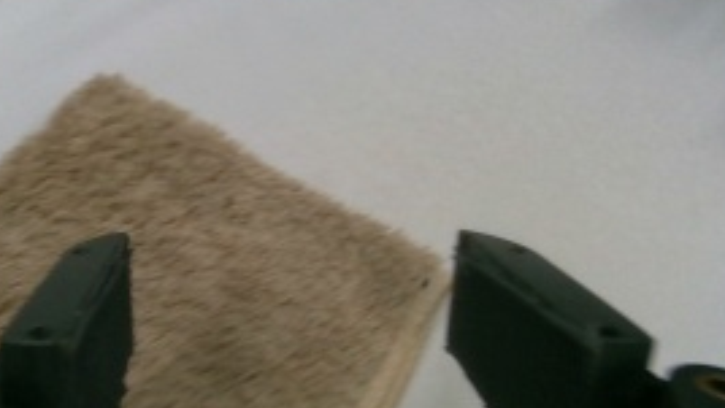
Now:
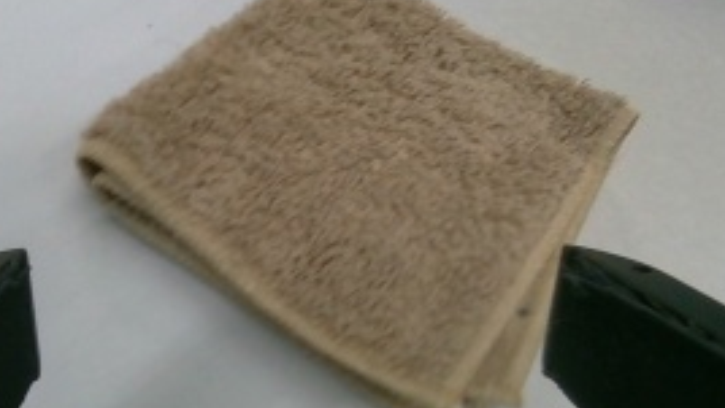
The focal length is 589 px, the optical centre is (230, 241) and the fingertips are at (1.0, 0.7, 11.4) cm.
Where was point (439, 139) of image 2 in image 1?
[215, 330]
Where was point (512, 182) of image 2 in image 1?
[297, 385]
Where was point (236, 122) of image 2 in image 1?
out of view
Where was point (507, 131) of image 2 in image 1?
[299, 309]
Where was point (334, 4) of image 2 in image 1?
[106, 146]
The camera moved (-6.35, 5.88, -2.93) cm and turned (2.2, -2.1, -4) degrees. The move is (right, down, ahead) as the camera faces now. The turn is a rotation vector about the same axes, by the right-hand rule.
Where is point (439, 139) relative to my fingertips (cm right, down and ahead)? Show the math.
In image 1: (215, 330)
Lens distortion: small
With the camera's turn undone = (215, 330) rotated by (-2.2, 2.1, 4) degrees = (230, 353)
Parallax in y = 353 - 139 = 214 px
Pixels from centre = 353 - 241 = 112 px
Depth = (focal length × move down - pixels from centre × move ahead) / parallax = (589 × 5.88 - 112 × (-2.93)) / 214 = (3463.32 - (-328.16)) / 214 = 3791.48 / 214 = 17.7 cm
Right of the camera = (x - centre x) × depth / focal length = (439 - 230) × 17.7 / 589 = 6.3 cm
Down from the camera = (y - centre y) × depth / focal length = (139 - 241) × 17.7 / 589 = -3.1 cm
From the fingertips = (right, down, depth) - fingertips = (6.3, -3.1, 17.7) - (1.0, 0.7, 11.4) = (5.3, -3.8, 6.3) cm
Between the fingers? no
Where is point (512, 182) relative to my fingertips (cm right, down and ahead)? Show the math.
In image 1: (297, 385)
Lens distortion: small
With the camera's turn undone = (297, 385) rotated by (-2.2, 2.1, 4) degrees = (309, 415)
Parallax in y = 415 - 182 = 233 px
Pixels from centre = 415 - 241 = 174 px
Depth = (focal length × move down - pixels from centre × move ahead) / parallax = (589 × 5.88 - 174 × (-2.93)) / 233 = (3463.32 - (-509.82)) / 233 = 3973.14 / 233 = 17.1 cm
Right of the camera = (x - centre x) × depth / focal length = (512 - 230) × 17.1 / 589 = 8.2 cm
Down from the camera = (y - centre y) × depth / focal length = (182 - 241) × 17.1 / 589 = -1.7 cm
From the fingertips = (right, down, depth) - fingertips = (8.2, -1.7, 17.1) - (1.0, 0.7, 11.4) = (7.2, -2.4, 5.7) cm
Between the fingers? no
